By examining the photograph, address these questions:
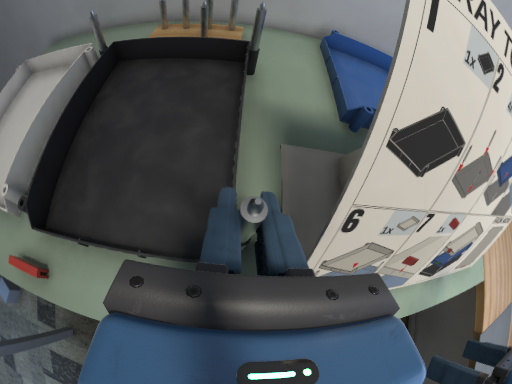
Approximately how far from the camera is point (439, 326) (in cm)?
72.1

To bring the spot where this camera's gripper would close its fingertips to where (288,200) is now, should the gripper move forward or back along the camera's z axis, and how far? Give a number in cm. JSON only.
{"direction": "forward", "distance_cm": 9.5}

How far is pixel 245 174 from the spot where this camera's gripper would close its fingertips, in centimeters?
10.7

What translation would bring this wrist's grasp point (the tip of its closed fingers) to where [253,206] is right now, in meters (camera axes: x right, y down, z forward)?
(0.006, -0.004, -0.055)

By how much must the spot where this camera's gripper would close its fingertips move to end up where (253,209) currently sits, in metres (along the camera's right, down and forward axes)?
(0.006, -0.002, -0.054)

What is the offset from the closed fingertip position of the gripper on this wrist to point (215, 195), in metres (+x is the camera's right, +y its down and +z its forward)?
(-0.038, -0.007, 0.082)

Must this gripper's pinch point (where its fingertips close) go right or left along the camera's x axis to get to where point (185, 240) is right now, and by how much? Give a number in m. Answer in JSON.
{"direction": "left", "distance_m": 0.066}

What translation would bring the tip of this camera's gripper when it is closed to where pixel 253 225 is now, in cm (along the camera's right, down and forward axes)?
(0.6, 0.7, -4.2)

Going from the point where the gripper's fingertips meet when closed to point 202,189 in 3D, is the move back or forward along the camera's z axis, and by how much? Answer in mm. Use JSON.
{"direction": "forward", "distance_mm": 82}

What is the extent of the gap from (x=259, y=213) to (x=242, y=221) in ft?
0.043

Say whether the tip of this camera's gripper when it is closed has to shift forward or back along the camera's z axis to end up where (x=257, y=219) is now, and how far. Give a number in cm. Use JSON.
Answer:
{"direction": "back", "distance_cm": 4.7}

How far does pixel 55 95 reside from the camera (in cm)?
21.2

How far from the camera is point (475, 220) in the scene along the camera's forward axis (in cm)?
15.2

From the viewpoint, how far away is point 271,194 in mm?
144

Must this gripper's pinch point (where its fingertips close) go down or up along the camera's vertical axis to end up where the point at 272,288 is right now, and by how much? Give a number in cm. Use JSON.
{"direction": "down", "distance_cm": 1.9}

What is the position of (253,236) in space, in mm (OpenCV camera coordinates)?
(-3, 48, 229)

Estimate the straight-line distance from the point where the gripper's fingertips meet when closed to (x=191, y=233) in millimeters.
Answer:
93

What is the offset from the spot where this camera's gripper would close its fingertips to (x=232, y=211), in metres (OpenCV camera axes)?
(-0.006, 0.000, -0.035)

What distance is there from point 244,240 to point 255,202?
0.071 meters
